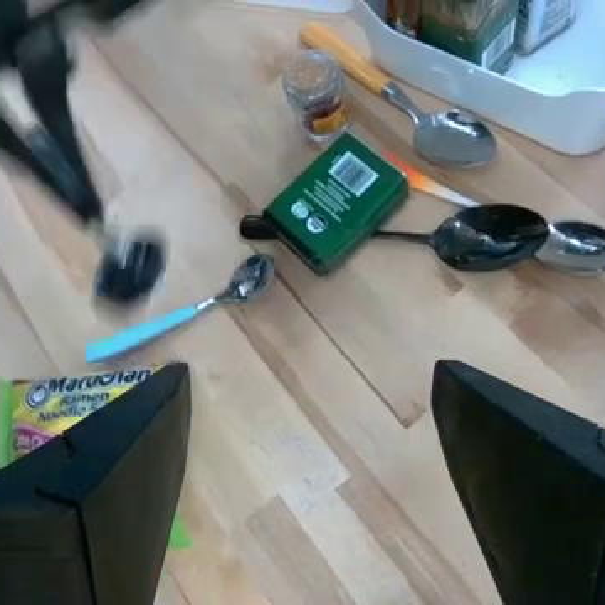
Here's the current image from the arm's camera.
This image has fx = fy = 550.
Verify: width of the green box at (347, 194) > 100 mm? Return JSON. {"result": false}
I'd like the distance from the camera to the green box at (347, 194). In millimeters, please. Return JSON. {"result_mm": 354}
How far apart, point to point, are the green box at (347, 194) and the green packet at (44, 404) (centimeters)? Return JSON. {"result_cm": 24.8}
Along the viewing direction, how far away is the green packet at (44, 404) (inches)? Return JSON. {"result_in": 14.7}
